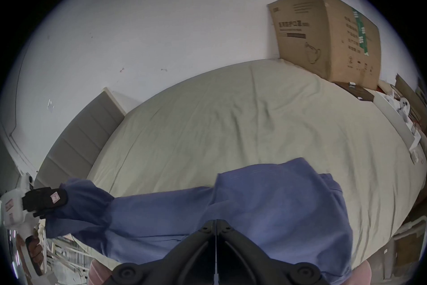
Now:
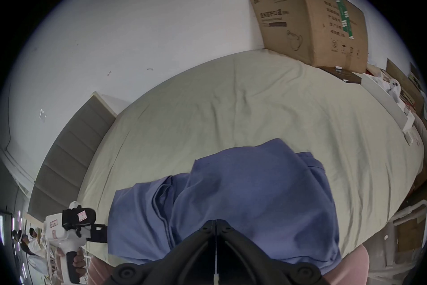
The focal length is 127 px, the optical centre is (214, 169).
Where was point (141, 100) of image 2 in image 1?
[153, 100]
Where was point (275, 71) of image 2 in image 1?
[293, 85]
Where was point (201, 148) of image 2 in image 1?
[223, 160]
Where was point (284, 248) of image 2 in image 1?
hidden
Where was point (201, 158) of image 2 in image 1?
[224, 172]
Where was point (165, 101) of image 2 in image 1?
[180, 104]
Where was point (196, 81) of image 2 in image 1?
[213, 87]
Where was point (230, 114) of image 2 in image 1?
[253, 127]
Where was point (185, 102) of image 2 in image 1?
[203, 108]
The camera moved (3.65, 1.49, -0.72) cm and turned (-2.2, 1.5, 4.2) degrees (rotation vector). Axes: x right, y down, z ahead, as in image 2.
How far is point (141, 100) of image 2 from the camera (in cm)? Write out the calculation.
Match in image 1: (153, 100)
Lens distortion: too large to triangulate
Depth by eye ≈ 74.4 cm
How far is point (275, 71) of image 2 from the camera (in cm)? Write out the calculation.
Match in image 1: (293, 85)
Lens distortion: too large to triangulate
Depth by eye ≈ 35.0 cm
